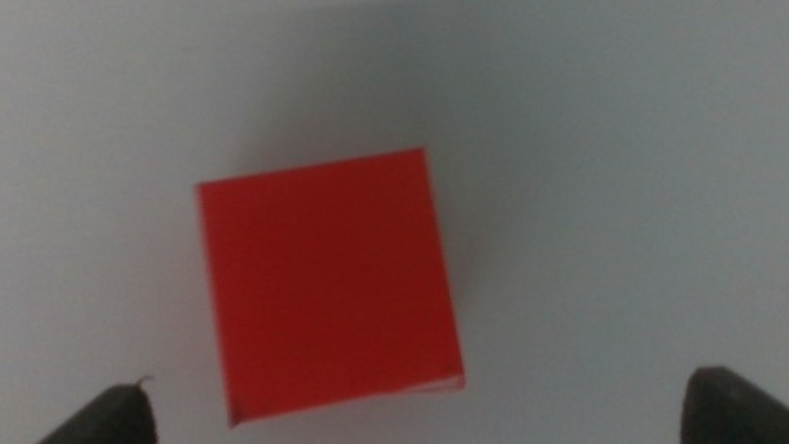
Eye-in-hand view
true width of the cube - 4.9cm
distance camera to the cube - 17.9cm
